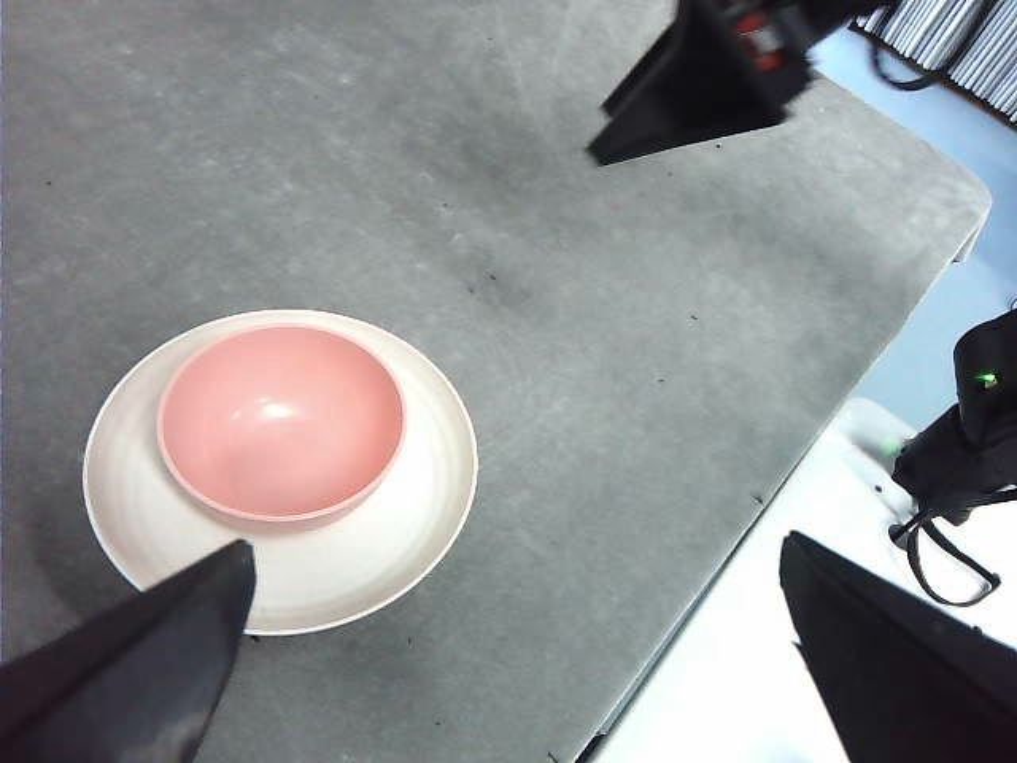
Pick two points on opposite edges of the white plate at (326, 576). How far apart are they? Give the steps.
Physical span ~ 19.3 cm
Edge pixels: (108, 396), (455, 538)
Span in pixels = sqrt((455 - 108)**2 + (538 - 396)**2) = 375 px
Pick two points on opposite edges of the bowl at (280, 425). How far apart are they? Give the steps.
Physical span ~ 12.1 cm
Edge pixels: (158, 423), (404, 423)
Span in pixels = 404 - 158 = 246 px
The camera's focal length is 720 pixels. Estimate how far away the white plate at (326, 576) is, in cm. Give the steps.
Depth = focal length * physical span / span in pixels = 720 * 19.3 / 375 = 37.1 cm
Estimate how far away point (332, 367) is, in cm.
41.9
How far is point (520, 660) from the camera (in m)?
0.382
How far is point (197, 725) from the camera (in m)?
0.106
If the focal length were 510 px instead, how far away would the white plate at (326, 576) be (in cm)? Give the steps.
Depth = focal length * physical span / span in pixels = 510 * 19.3 / 375 = 26.2 cm
